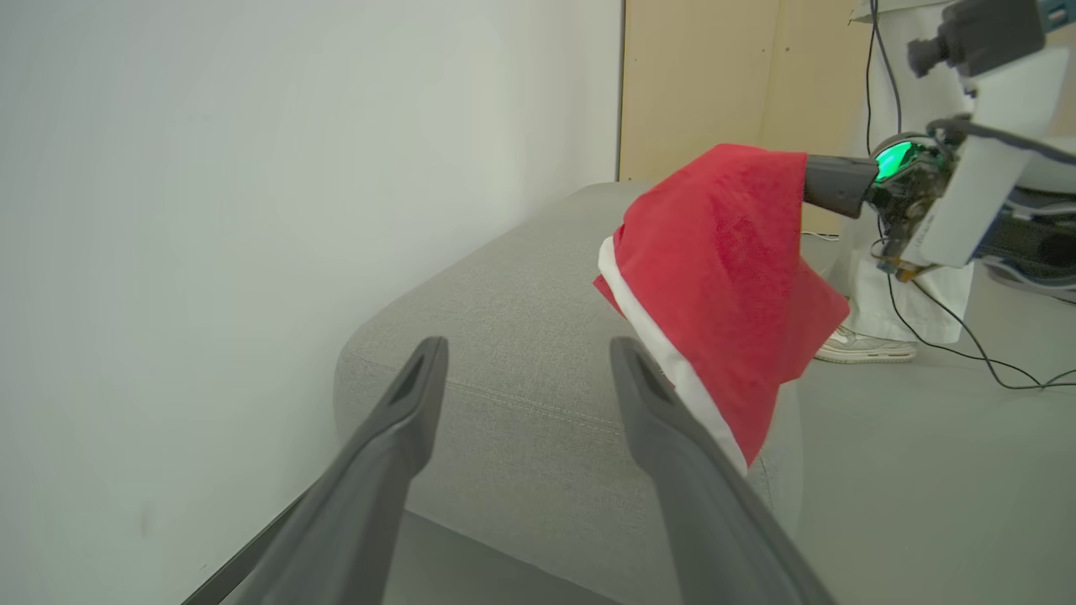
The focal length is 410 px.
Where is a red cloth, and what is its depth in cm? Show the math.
Location: (745, 309)
Edges: (681, 169), (810, 358)
Apparent size = √((810 − 681)² + (358 − 169)²) = 229 px
Physical size ≈ 13.4 cm
Depth = focal length × physical size / apparent size = 410 × 13.4 / 229 = 24.0 cm
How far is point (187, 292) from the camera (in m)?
0.461
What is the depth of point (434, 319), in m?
0.513
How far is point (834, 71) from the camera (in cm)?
131.9
